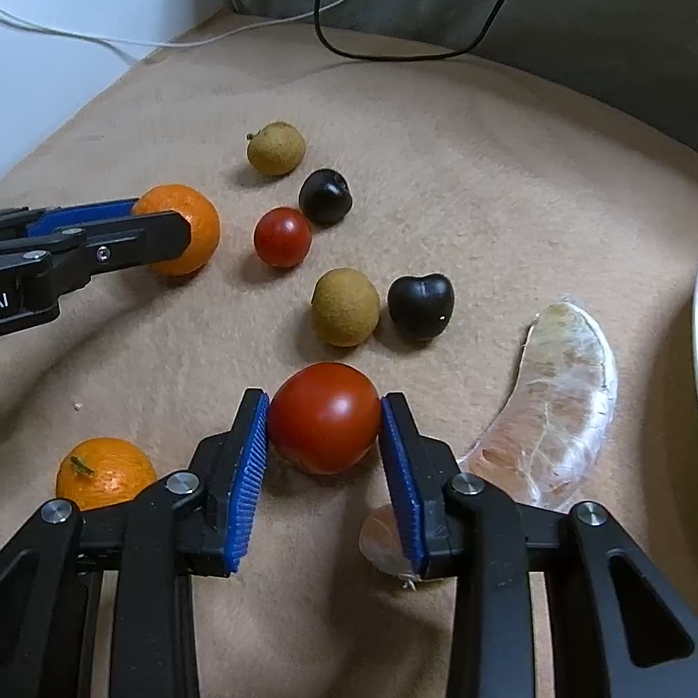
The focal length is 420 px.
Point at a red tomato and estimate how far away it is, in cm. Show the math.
Pixel: (324, 413)
Edges: (291, 461), (359, 371)
Apparent size = √((359 − 291)² + (461 − 371)²) = 113 px
Real size ≈ 3.1 cm
Distance = focal length × real size ÷ apparent size = 420 × 3.1 ÷ 113 = 11.5 cm
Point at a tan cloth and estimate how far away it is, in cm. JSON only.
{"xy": [485, 174], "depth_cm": 18.8}
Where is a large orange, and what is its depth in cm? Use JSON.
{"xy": [184, 199], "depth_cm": 17.6}
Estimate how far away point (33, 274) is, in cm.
9.3
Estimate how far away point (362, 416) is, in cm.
10.8
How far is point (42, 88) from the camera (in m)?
0.28
